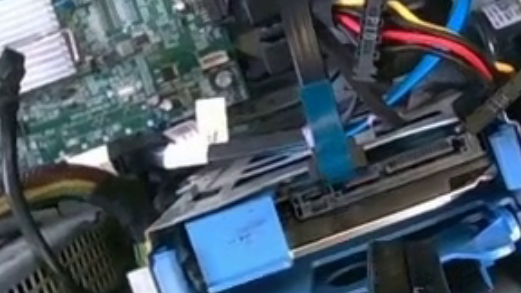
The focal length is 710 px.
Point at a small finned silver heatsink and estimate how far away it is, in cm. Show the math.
Position in the image: (20, 22)
Edge pixels: (2, 1), (33, 89)
Span in pixels = √((33 - 2)² + (89 - 1)²) = 93 px
True span ≈ 4.4 cm
Depth = focal length · true span / span in pixels = 710 · 4.4 / 93 = 33.6 cm
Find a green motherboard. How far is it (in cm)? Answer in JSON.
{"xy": [145, 44], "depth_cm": 34.5}
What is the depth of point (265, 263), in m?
0.208
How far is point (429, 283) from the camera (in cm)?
12.9
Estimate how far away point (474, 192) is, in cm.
24.6
